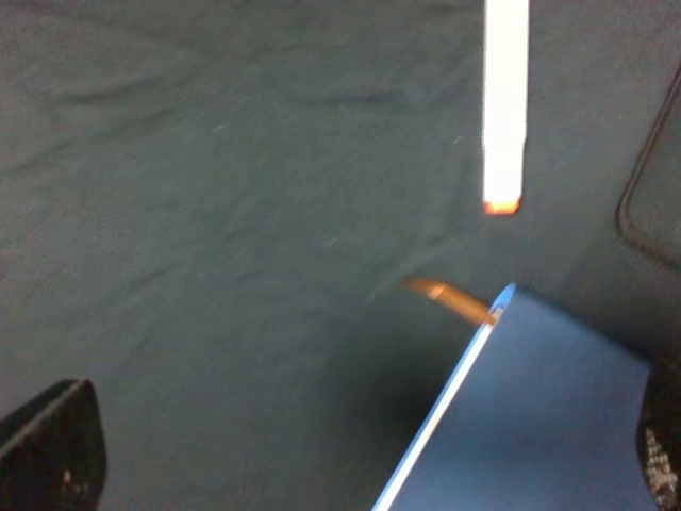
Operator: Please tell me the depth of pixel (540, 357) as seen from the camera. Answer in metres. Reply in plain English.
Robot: The estimated depth of pixel (540, 357) from the camera is 0.282 metres.
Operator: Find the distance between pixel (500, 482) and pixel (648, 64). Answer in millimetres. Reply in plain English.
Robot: Taking depth into account, pixel (500, 482) and pixel (648, 64) are 199 millimetres apart.
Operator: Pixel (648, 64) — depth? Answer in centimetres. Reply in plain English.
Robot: In camera coordinates, pixel (648, 64) has a depth of 29.6 centimetres.
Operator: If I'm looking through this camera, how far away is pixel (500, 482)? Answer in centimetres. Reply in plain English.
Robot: Relative to the camera, pixel (500, 482) sits at a depth of 28.2 centimetres.
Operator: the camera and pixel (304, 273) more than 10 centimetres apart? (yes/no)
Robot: Yes
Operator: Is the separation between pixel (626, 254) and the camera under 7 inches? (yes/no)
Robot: No
